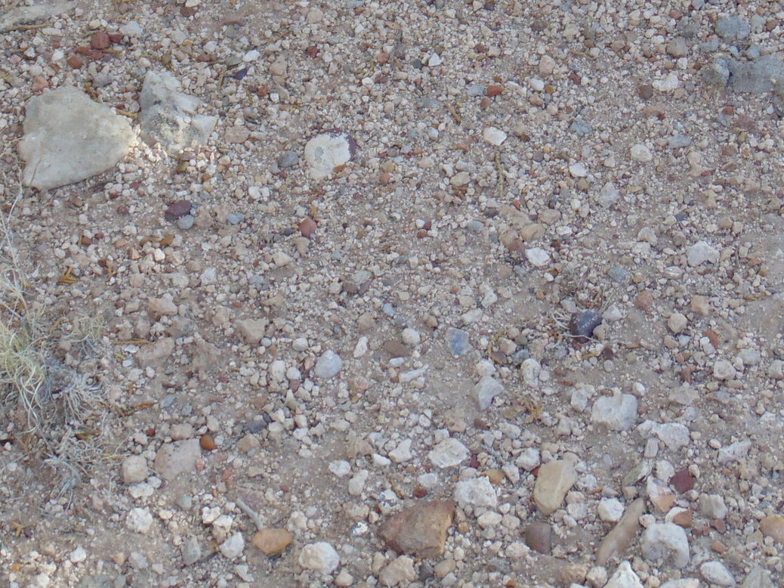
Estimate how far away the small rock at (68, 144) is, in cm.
233.9
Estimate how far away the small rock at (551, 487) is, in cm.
212.3
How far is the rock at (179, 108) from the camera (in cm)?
232.5
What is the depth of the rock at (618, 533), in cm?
206.9
